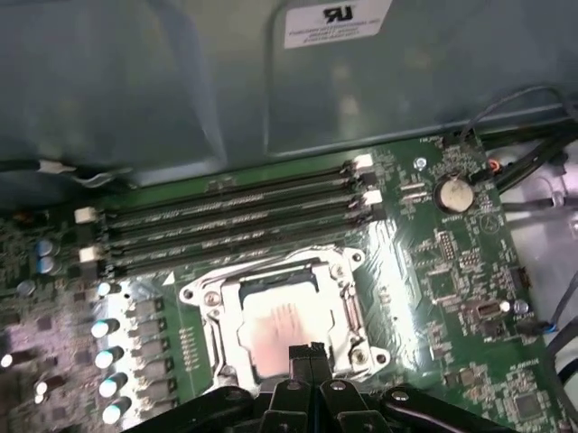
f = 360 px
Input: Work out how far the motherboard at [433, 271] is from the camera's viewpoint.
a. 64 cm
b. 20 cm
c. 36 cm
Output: b. 20 cm
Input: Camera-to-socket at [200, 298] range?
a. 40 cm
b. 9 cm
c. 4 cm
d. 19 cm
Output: d. 19 cm
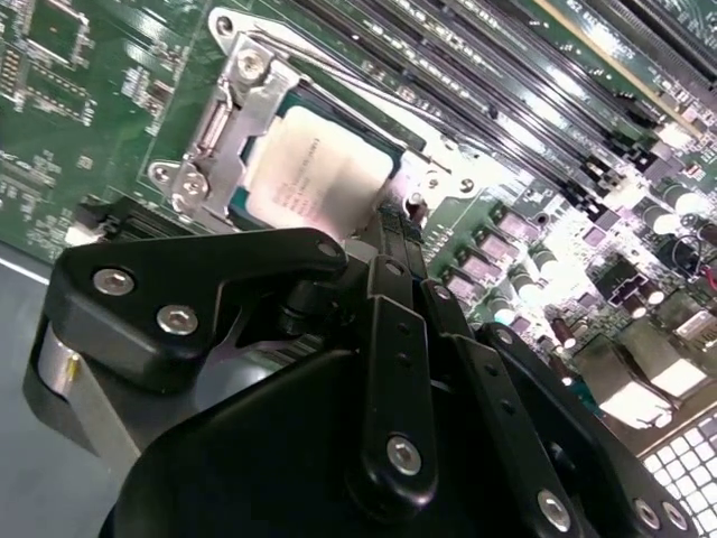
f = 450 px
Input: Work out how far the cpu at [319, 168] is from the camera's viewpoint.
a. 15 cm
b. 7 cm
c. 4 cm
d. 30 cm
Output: a. 15 cm
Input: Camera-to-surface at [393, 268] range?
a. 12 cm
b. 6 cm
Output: a. 12 cm
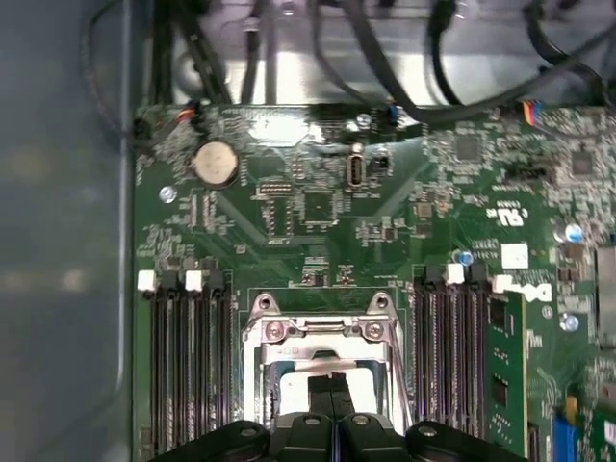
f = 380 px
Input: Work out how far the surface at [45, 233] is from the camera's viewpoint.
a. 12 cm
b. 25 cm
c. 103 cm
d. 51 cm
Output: a. 12 cm
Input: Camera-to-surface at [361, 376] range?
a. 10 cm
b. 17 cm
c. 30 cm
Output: b. 17 cm
